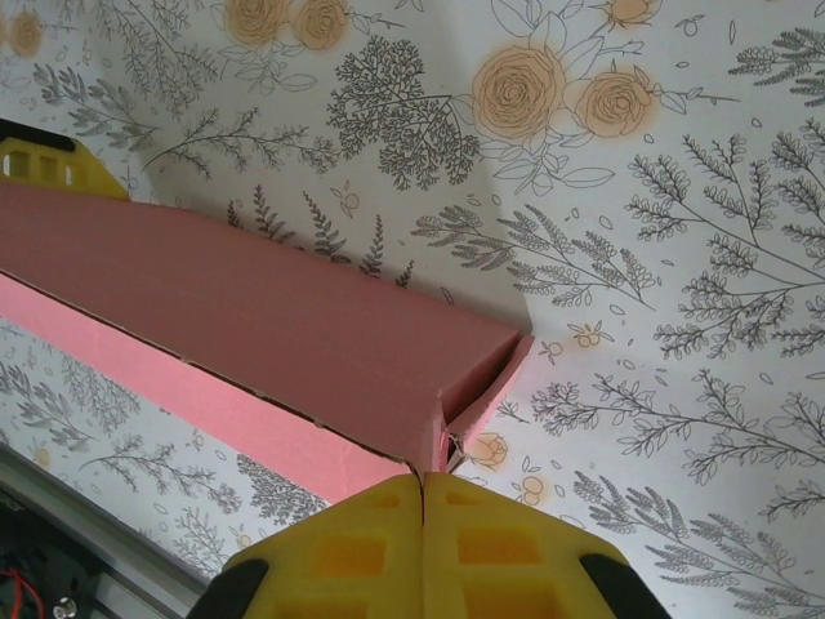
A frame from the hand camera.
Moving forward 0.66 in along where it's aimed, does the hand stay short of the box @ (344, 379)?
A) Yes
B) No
A) Yes
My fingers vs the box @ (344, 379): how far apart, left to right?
0.019 m left
